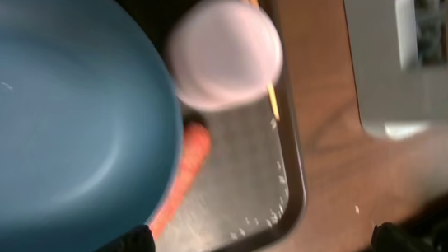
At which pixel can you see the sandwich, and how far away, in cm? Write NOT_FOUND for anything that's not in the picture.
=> NOT_FOUND
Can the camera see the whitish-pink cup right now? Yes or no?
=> yes
